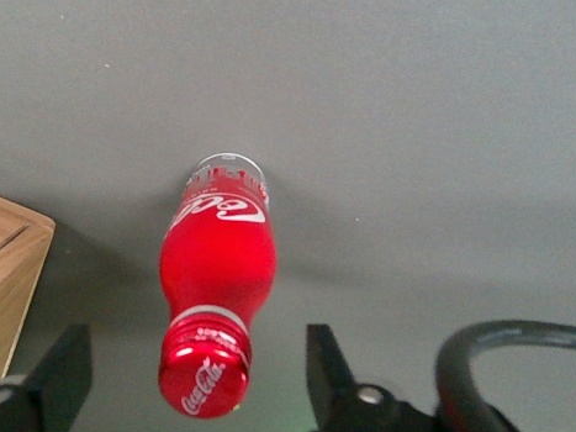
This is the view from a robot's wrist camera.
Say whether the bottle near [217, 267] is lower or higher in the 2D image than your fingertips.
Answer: higher
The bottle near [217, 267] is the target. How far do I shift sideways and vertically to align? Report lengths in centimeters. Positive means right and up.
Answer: (0.8, 1.6)
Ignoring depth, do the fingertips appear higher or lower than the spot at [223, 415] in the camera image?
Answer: higher
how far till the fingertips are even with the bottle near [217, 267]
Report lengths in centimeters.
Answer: 2.8
